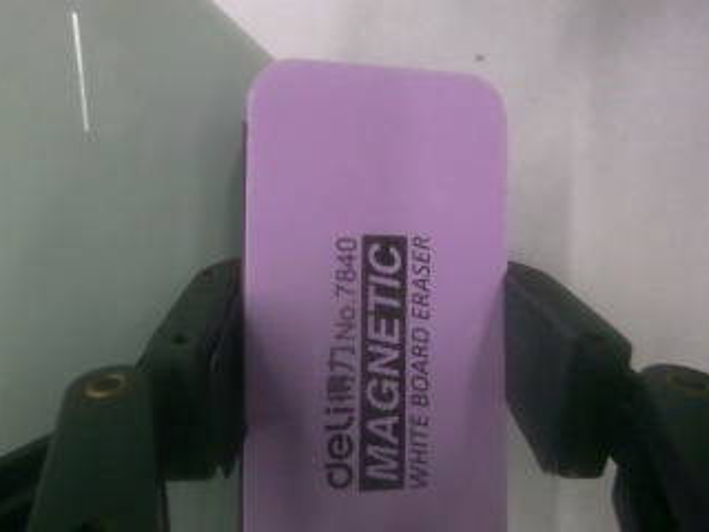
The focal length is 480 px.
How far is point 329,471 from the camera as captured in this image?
75 millimetres

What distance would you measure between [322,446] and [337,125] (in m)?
0.052

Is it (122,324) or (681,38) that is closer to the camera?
(122,324)

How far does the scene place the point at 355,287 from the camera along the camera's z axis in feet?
0.256

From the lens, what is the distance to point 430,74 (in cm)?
8.4

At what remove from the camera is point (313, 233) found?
3.06 inches

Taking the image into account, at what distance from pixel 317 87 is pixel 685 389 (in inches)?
2.72

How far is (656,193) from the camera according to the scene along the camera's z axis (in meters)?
0.166

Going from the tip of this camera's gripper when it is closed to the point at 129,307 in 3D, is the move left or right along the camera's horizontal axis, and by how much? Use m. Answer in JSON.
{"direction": "left", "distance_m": 0.049}

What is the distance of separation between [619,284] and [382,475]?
0.118 metres

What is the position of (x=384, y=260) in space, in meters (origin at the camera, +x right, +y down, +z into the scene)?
(0.005, -0.001, 0.079)

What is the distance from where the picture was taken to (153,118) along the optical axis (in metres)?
0.105

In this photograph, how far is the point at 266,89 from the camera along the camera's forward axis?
8.0cm

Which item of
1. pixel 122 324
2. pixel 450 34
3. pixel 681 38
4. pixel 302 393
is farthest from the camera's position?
pixel 450 34

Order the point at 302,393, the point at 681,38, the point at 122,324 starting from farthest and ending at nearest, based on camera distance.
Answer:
the point at 681,38 > the point at 122,324 > the point at 302,393

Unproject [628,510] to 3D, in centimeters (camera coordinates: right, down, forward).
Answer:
(3.5, 3.1, 6.4)

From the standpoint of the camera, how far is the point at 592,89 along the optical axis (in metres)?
0.185

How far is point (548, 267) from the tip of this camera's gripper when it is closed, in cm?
8.3

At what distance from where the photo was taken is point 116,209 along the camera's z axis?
0.320 ft

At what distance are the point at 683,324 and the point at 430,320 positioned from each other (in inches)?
4.39

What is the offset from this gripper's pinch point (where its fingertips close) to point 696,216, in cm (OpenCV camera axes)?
(10.7, -2.3, 4.6)

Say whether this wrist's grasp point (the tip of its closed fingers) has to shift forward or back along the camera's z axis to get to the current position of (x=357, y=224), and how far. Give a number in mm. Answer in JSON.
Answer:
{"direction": "back", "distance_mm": 35}

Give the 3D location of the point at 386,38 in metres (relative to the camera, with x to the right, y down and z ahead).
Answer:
(0.014, -0.104, 0.220)

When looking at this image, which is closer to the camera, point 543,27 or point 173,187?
point 173,187

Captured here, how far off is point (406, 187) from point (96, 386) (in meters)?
0.056

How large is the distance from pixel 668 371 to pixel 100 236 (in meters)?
0.101

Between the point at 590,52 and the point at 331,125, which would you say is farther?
the point at 590,52
